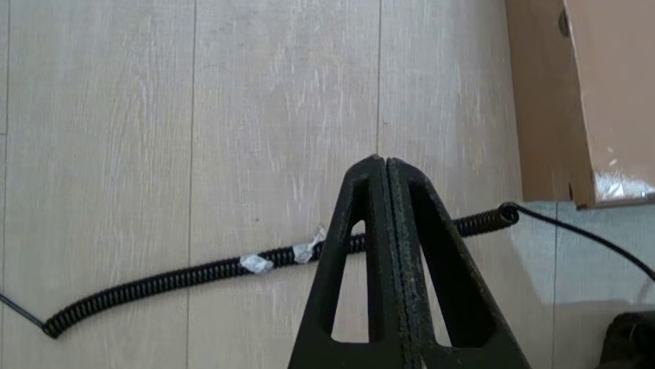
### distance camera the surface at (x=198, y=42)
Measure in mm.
627 mm or so.

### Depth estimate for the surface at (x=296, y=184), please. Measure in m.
Roughly 0.625 m.

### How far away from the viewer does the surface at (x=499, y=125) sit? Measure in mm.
Roughly 632 mm from the viewpoint.

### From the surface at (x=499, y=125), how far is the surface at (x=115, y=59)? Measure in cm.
About 43.8 cm apart.

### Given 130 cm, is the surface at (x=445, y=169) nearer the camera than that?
yes

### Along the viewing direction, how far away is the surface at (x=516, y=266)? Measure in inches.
Roughly 24.6 in from the viewpoint.

